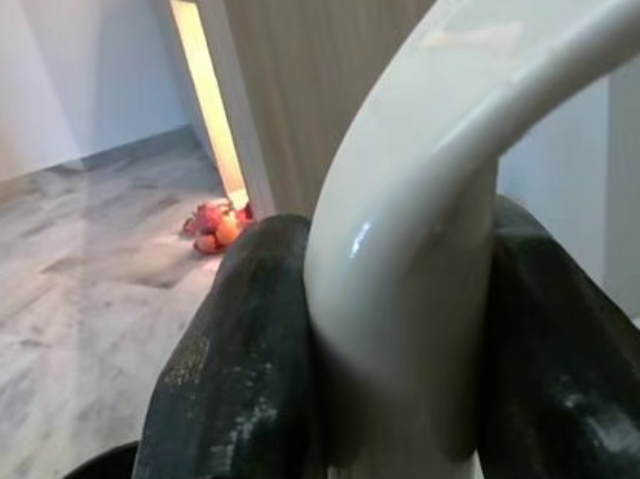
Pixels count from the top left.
The scene depth at pixel (468, 376) is 6.9 centimeters.
The depth of pixel (381, 432) is 7.2 centimeters.
Between pixel (423, 456) and pixel (602, 233), the one that comes first in depth is pixel (423, 456).
Measured from the camera, pixel (414, 464) is 7.5 centimeters away.
In this image, the depth of pixel (451, 458) is roughly 7.7 centimeters.
Pixel (409, 419) sits 7.1 centimeters from the camera.
In the real scene, pixel (381, 432) and pixel (468, 376) are separated by 1.2 centimeters, point to point.
